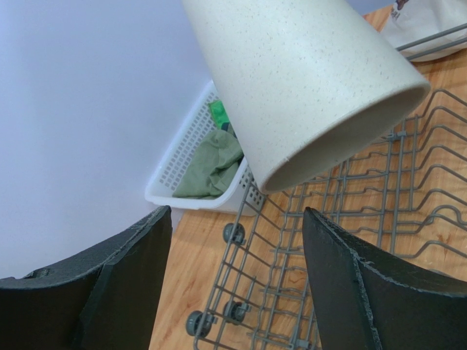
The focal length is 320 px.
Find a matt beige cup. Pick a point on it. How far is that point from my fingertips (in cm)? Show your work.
Where the fingertips would meet: pixel (236, 218), depth: about 14.9 cm
Matt beige cup: pixel (319, 86), depth: about 12.0 cm
Forward = object depth - fingertip depth = 12.0 - 14.9 = -2.9 cm
Right of the fingertips: about 3.1 cm
Down from the fingertips: about -5.4 cm
Straight-line distance = sqrt(forward^2 + right^2 + down^2) = sqrt((-2.9)^2 + 3.1^2 + (-5.4)^2) = 6.9 cm
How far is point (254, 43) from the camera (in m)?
0.138
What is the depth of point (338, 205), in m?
0.447
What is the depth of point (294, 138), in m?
0.118
